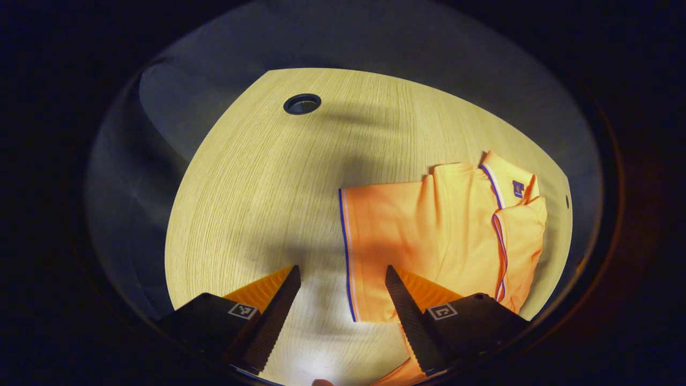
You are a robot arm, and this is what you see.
### Checking: how far is pixel column 333, row 255 from my camera right now? Give it in centimeters. Leave out the unit.
16.9

### How far off is pixel column 288, row 241 from whoever took this picture? Give it in centimeters. Leave out the unit.
17.3

### What's the depth to pixel column 425, row 158? Give it in centimeters. Leave out the unit.
19.7

### i need the depth for pixel column 253, row 293
Give it in centimeters. Leave out the unit.
8.8

### Estimate the true distance between pixel column 253, row 293 and pixel column 366, row 298. Give it in centimeters. Leave out the unit.
11.8

